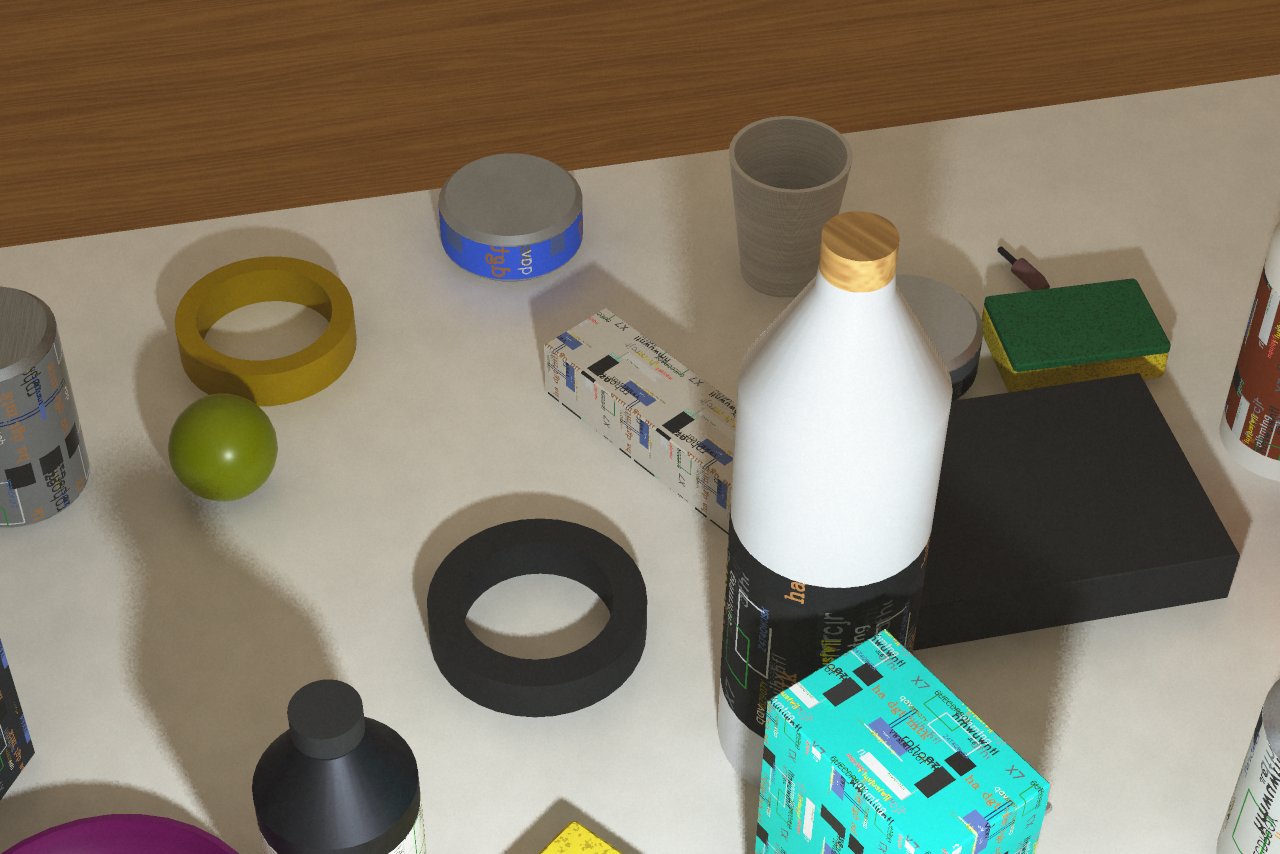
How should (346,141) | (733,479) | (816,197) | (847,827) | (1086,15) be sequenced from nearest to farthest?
1. (847,827)
2. (733,479)
3. (816,197)
4. (346,141)
5. (1086,15)

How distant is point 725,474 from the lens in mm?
1141

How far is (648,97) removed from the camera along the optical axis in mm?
2450

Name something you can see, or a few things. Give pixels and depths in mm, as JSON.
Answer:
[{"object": "bottle", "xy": [337, 781], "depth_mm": 886}]

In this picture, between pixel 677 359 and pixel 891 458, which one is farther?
pixel 677 359

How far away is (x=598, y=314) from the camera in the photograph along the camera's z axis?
122.6 cm

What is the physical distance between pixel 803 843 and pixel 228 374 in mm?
465

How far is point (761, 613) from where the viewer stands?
0.961 metres

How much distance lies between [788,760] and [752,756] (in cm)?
14.8

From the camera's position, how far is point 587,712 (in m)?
1.077

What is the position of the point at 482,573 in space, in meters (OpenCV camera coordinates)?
(-0.080, 0.074, 1.120)

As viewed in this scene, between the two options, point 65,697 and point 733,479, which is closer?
point 733,479

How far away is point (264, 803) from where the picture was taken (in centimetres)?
90.0

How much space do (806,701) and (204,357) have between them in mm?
480

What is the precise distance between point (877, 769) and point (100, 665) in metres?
0.432

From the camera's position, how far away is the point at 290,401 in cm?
122.6

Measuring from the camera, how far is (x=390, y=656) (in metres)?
1.101

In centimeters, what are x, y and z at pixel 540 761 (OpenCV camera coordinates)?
(-4.8, 16.0, 105.6)
